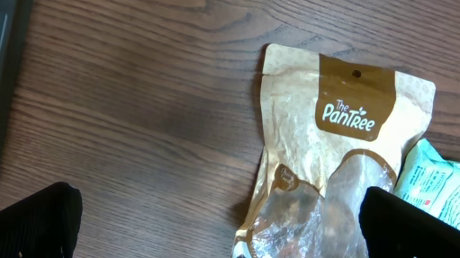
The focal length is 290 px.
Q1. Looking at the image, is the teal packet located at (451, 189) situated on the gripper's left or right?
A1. That's right.

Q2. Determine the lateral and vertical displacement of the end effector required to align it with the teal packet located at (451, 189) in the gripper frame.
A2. Go 19.4 cm right and 10.2 cm down.

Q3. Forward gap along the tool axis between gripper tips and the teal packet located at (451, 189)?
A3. Around 11.1 cm to go.

